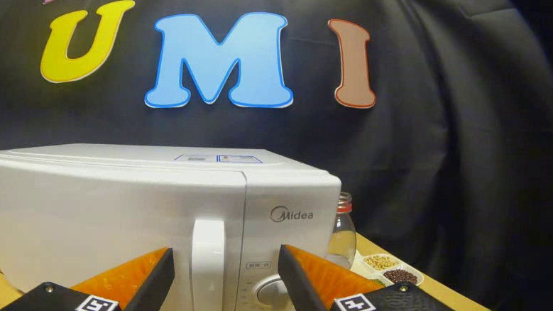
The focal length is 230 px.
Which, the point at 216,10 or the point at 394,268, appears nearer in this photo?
the point at 394,268

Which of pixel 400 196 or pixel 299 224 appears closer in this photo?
pixel 299 224

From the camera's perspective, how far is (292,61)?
0.52m

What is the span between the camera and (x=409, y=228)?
628 millimetres

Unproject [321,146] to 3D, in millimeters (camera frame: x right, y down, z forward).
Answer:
(111, -25, 559)

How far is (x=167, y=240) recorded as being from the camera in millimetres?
132

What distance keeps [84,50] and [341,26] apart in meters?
0.71

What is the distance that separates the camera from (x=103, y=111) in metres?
0.42

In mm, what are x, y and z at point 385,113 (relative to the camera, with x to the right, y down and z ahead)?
(316, -132, 602)

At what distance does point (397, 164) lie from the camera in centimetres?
61.4

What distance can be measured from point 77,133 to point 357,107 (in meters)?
0.71

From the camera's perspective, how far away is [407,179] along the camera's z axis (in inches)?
24.33

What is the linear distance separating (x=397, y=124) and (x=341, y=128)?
19.7cm

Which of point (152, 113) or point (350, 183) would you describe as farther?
point (350, 183)

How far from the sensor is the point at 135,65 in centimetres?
43.7

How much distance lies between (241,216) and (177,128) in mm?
395

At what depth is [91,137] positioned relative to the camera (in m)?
0.42
